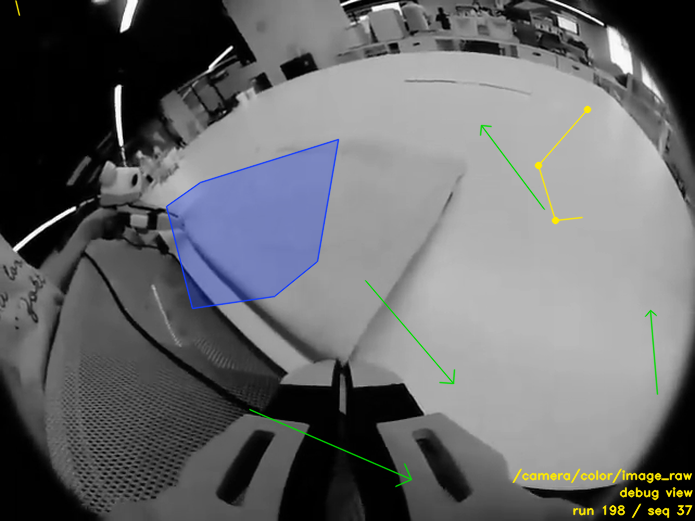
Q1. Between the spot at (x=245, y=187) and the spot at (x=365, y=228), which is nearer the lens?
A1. spot at (x=365, y=228)

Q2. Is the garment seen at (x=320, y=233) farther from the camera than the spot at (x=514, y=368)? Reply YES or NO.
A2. YES

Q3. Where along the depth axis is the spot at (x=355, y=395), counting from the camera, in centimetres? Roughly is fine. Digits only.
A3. 8

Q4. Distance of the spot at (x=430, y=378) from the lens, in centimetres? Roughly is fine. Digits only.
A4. 11

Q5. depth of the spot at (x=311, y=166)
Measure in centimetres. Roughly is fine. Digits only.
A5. 27

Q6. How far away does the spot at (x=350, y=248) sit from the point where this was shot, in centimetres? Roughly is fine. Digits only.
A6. 17

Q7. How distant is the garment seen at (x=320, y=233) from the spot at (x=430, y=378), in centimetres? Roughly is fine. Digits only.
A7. 14

